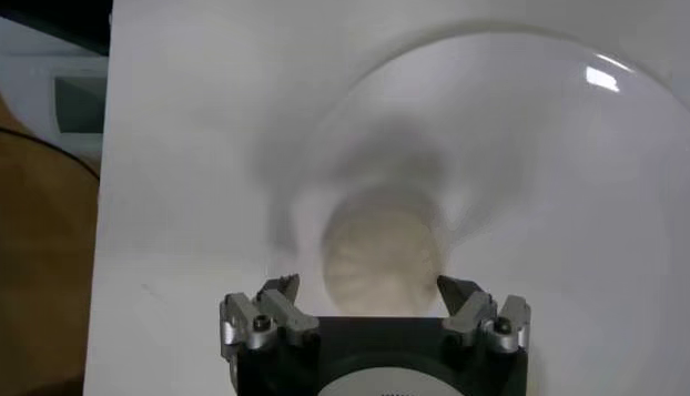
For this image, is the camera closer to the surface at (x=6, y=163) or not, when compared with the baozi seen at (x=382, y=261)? no
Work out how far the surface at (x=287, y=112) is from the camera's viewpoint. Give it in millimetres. 272 mm
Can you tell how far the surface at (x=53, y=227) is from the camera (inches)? 40.9 in
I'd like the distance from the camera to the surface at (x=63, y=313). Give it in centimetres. 103.7 cm
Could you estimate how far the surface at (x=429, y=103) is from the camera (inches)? 9.9 in
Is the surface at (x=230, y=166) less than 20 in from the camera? yes
